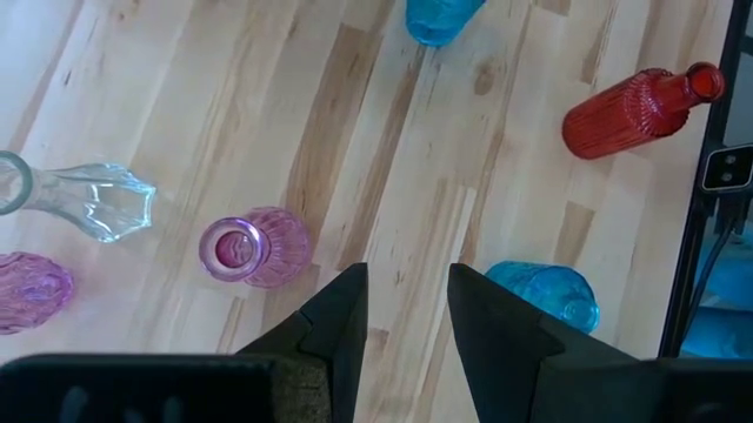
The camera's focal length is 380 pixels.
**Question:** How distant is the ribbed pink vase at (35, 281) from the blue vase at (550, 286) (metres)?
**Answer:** The actual distance between the blue vase at (550, 286) and the ribbed pink vase at (35, 281) is close to 0.382 m.

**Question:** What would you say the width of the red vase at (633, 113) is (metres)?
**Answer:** In reality, the red vase at (633, 113) is 0.053 m wide.

